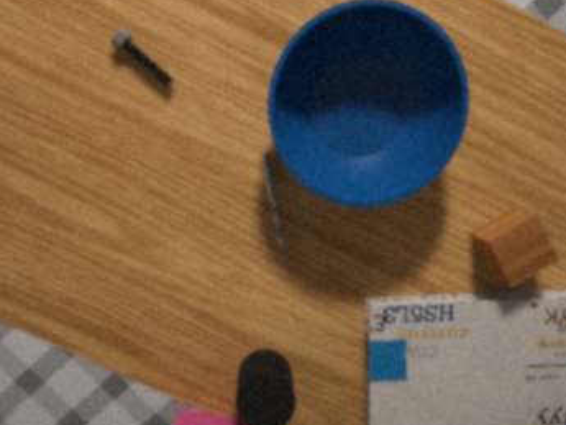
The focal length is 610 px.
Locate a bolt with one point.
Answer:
[140, 56]

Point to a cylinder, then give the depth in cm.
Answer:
(264,391), 32.6 cm

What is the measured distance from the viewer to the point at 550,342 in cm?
35.4

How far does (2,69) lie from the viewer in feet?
1.105

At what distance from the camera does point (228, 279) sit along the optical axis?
35.8 cm

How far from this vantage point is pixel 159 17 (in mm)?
337

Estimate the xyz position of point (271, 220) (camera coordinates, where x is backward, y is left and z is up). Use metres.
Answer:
(-0.354, 0.007, -0.005)

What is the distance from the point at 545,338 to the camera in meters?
0.354

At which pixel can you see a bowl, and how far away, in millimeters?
(368, 102), 344 millimeters

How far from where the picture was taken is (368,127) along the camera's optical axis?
13.61 inches

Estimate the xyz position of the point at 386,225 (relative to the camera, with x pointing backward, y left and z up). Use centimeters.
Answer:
(-35.8, -6.0, -0.8)

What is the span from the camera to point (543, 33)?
13.67 inches

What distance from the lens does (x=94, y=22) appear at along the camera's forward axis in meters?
0.336
